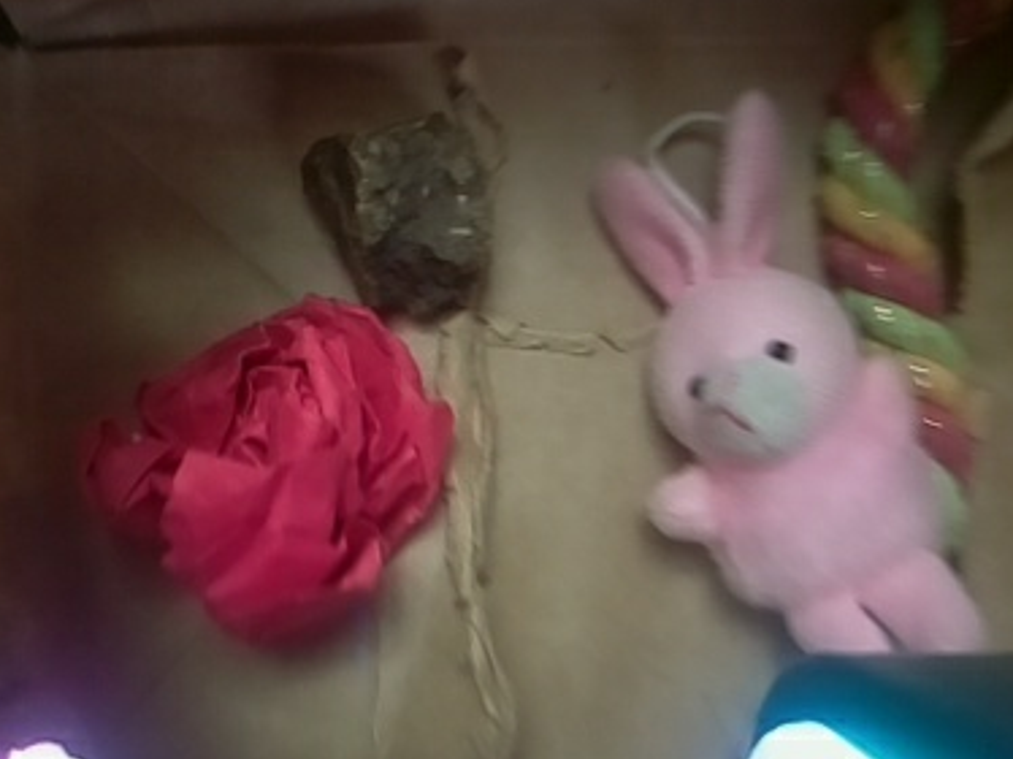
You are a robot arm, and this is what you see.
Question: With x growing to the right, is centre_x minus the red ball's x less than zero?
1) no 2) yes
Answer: 1

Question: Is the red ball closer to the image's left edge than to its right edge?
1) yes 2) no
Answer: 1

